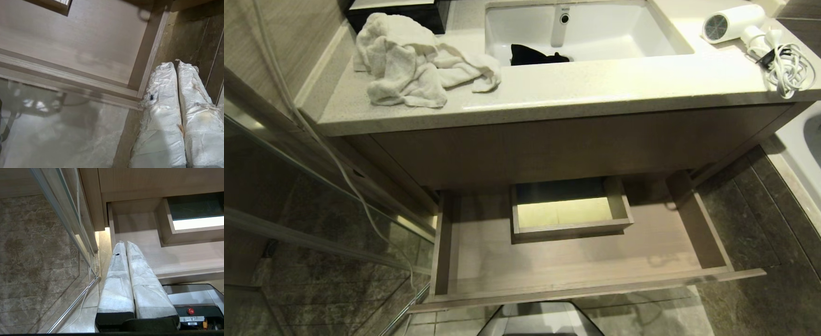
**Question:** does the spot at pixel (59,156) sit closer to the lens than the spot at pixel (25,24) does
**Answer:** no

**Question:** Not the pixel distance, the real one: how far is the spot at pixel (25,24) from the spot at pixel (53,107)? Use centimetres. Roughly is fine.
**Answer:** approximately 41 centimetres

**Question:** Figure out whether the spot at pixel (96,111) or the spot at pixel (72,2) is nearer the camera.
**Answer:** the spot at pixel (72,2)

